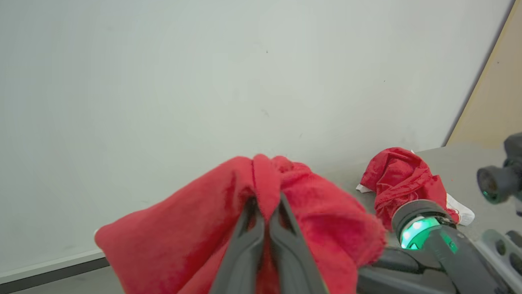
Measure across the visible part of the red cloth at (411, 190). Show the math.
Real span ≈ 14.2 cm
Opposite edges: (375, 209), (439, 176)
Span in pixels = √((439 − 375)² + (209 − 176)²) = 72 px
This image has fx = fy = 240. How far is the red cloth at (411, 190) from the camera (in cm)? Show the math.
Distance from the camera = focal length × real span / span in pixels = 240 × 14.2 / 72 = 47.3 cm
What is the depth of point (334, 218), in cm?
10.5
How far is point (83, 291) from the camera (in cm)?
61.0
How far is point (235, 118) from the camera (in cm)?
67.5
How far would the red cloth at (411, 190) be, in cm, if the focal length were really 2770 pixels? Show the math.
Distance from the camera = focal length × real span / span in pixels = 2770 × 14.2 / 72 = 546.3 cm
